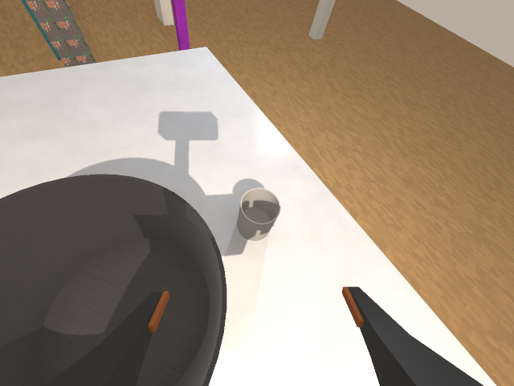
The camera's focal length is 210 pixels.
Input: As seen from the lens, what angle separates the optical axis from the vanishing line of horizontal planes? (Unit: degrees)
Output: around 58°
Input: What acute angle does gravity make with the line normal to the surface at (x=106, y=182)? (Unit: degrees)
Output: around 90°
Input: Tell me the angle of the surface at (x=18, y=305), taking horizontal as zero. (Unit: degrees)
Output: around 80°
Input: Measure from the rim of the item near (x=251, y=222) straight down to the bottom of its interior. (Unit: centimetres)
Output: around 6 centimetres
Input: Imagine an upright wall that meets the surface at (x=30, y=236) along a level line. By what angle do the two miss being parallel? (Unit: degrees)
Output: around 3°
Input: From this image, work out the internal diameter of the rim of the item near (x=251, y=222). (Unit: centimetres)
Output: around 5 centimetres
